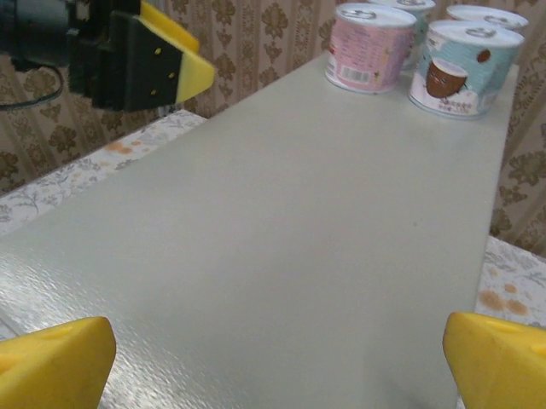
lateral correction for the teal-labelled can at (467, 59) ... Right.
jaw tip to the pink-labelled can at (372, 34) distance ... 0.281 meters.
the teal-labelled can at (467, 59) distance along gripper axis ... 0.218 meters.
